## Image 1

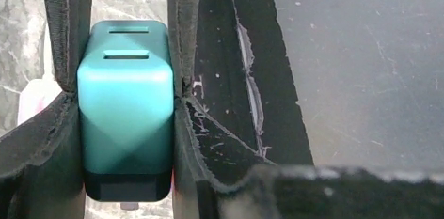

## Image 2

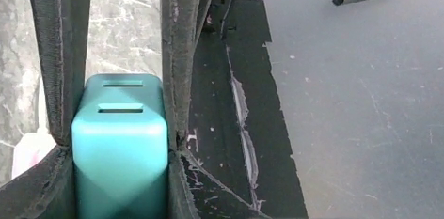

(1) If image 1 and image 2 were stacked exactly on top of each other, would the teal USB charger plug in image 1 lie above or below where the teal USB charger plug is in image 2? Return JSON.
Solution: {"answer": "above"}
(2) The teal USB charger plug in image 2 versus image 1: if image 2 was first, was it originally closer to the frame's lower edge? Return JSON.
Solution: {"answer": "yes"}
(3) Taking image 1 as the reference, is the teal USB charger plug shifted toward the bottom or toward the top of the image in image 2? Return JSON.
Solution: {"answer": "toward the bottom"}
